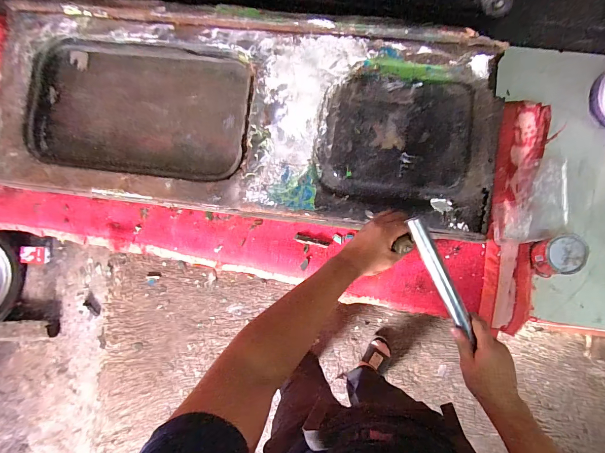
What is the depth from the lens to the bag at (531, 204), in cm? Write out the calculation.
Edge pixels: (544, 156), (544, 239)
Actual span parallel to the image plane ≈ 16.1 cm
Apparent span = 239 - 156 = 83 px
Focal length ≈ 320 px
Depth = focal length · actual span / apparent span = 320 · 16.1 / 83 = 62.1 cm
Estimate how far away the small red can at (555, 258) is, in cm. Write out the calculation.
Edge pixels: (529, 255), (588, 255)
Actual span parallel to the image plane ≈ 11.1 cm
Apparent span = 588 - 529 = 59 px
Depth = focal length · actual span / apparent span = 320 · 11.1 / 59 = 60.2 cm
